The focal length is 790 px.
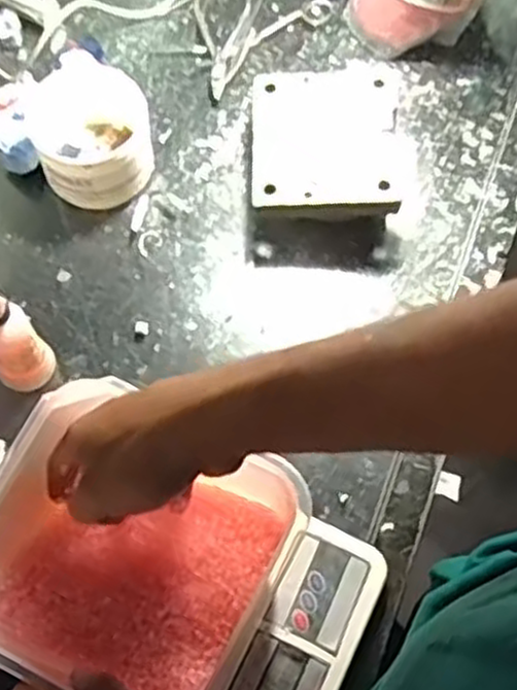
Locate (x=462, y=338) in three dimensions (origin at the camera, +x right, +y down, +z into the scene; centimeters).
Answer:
(8.5, -0.1, 33.5)

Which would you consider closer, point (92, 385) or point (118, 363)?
point (92, 385)

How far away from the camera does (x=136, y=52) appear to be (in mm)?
768

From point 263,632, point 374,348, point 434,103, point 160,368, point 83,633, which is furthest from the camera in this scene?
point 434,103

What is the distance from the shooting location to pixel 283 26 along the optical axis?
2.558 ft

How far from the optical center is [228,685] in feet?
1.60

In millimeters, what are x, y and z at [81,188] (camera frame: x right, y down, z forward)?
(-141, -120, 659)

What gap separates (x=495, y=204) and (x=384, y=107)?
4.76 inches

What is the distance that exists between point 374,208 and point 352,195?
1.9 centimetres

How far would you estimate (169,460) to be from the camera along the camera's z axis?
36.6 centimetres

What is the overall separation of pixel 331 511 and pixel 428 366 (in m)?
0.25

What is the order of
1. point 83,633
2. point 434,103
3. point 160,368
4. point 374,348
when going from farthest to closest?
point 434,103 → point 160,368 → point 83,633 → point 374,348

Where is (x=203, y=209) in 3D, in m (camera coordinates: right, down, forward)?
(-0.046, -0.109, 0.690)

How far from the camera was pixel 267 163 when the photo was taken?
649 mm

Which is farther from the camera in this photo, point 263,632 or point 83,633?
point 263,632

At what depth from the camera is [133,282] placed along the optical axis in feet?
2.15

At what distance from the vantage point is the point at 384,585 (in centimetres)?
52.6

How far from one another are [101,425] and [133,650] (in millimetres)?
155

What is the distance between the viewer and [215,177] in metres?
0.71

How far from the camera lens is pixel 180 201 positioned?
69.2 centimetres

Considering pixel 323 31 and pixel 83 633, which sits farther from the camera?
pixel 323 31

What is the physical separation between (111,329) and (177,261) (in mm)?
79

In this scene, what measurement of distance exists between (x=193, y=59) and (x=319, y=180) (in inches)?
8.02
